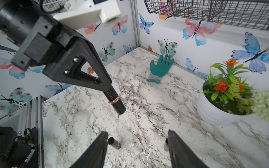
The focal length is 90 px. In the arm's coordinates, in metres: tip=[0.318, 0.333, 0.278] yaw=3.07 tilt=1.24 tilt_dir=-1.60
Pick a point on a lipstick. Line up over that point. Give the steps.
Lipstick: at (116, 101)
Where the gripper would land: (145, 166)
Offset right in the image: about -0.039 m
Offset up in the image: about 0.064 m
Image right, in the arm's axes = (cos(yaw), sin(yaw)) = (cos(3.07), sin(3.07)) = (-0.997, 0.072)
Image up, in the arm's axes = (-sin(yaw), cos(yaw)) = (-0.072, -0.997)
Move = offset right * image right + offset up * image up = -0.039 * (-0.997, 0.072) + 0.064 * (-0.072, -0.997) = (0.034, -0.067) m
Goal = tip + move = (0.318, 0.333) + (0.034, -0.067) = (0.352, 0.266) m
Distance to move = sqrt(0.034^2 + (-0.067)^2) = 0.075 m
Lined up to begin with (within 0.02 m)? 0.075 >= 0.02, so no
